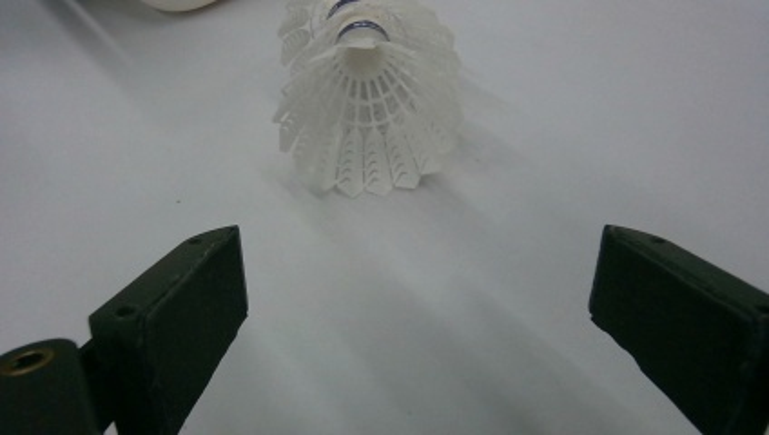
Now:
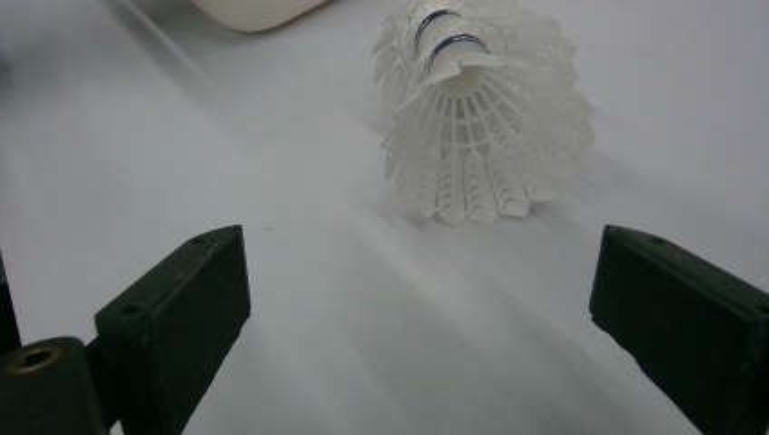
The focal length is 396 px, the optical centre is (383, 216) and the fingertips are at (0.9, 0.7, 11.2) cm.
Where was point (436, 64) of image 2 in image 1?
[339, 47]
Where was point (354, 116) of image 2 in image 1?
[266, 97]
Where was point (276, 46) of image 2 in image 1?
[199, 27]
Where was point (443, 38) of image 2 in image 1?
[346, 24]
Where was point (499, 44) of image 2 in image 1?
[397, 31]
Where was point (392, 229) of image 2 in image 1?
[296, 200]
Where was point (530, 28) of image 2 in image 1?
[417, 16]
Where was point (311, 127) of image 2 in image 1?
[225, 106]
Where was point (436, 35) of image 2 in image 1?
[342, 20]
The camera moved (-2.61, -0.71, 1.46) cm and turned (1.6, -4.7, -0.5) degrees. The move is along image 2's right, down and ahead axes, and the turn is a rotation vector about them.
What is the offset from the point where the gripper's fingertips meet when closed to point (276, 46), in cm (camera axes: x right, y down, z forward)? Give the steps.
Same point in image 1: (199, 27)
Lens distortion: small
Without the rotation = (199, 27) rotated by (-1.6, 4.7, 0.5) degrees = (241, 45)
Disparity in x = 241 - 276 = -35 px
Pixels from centre = 241 - 383 = -142 px
Depth = (focal length * move right - pixels from centre * move ahead) / disparity = (396 * (-2.61) - (-142) * 1.46) / (-35) = (-1033.56 - (-207.32)) / (-35) = -826.24 / (-35) = 23.6 cm
Right of the camera = (x - centre x) * depth / focal length = (276 - 383) * 23.6 / 396 = -6.4 cm
Down from the camera = (y - centre y) * depth / focal length = (46 - 216) * 23.6 / 396 = -10.1 cm
From the fingertips = (right, down, depth) - fingertips = (-6.4, -10.1, 23.6) - (0.9, 0.7, 11.2) = (-7.3, -10.8, 12.4) cm
Would the fingertips close on that exact spot? no
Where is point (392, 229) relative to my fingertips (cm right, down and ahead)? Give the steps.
Same point in image 1: (296, 200)
Lens distortion: small
Without the rotation = (296, 200) rotated by (-1.6, 4.7, 0.5) degrees = (330, 211)
Disparity in x = 330 - 392 = -62 px
Pixels from centre = 330 - 383 = -53 px
Depth = (focal length * move right - pixels from centre * move ahead) / disparity = (396 * (-2.61) - (-53) * 1.46) / (-62) = (-1033.56 - (-77.38)) / (-62) = -956.18 / (-62) = 15.4 cm
Right of the camera = (x - centre x) * depth / focal length = (392 - 383) * 15.4 / 396 = 0.3 cm
Down from the camera = (y - centre y) * depth / focal length = (229 - 216) * 15.4 / 396 = 0.5 cm
From the fingertips = (right, down, depth) - fingertips = (0.3, 0.5, 15.4) - (0.9, 0.7, 11.2) = (-0.6, -0.2, 4.2) cm
Would the fingertips close on that exact spot? no
